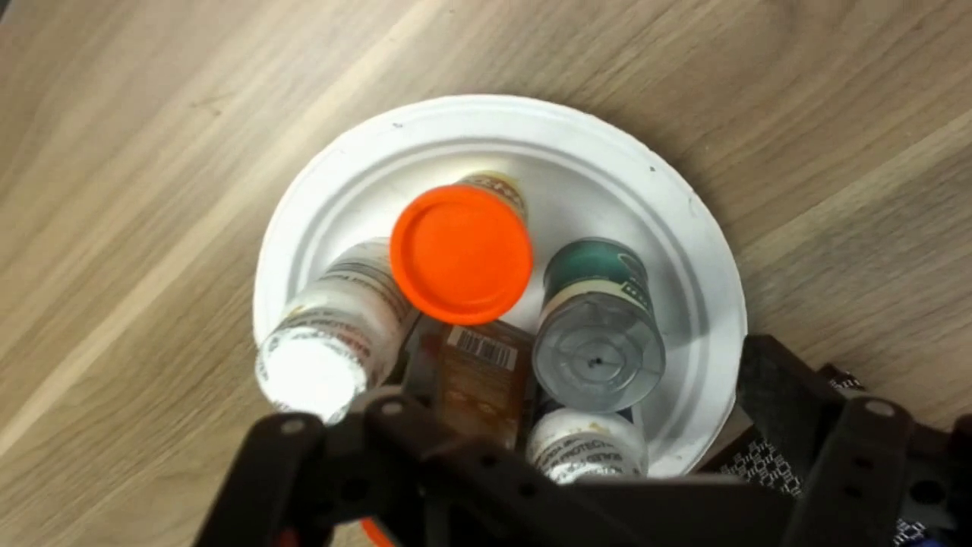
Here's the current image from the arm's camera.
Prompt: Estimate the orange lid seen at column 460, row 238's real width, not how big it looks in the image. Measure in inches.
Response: 2.0in

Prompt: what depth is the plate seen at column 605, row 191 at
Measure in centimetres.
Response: 22.1cm

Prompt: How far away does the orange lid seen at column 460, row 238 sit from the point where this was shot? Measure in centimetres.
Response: 19.5cm

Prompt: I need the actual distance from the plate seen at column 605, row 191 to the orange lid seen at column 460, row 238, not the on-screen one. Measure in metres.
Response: 0.065m

